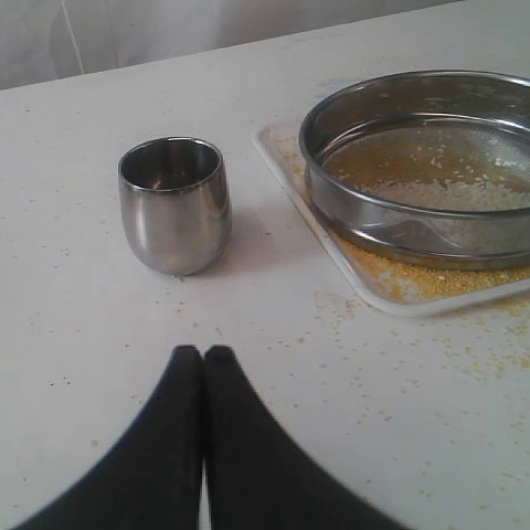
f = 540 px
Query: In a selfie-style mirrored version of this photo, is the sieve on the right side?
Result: no
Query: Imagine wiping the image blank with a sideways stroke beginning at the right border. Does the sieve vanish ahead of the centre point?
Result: yes
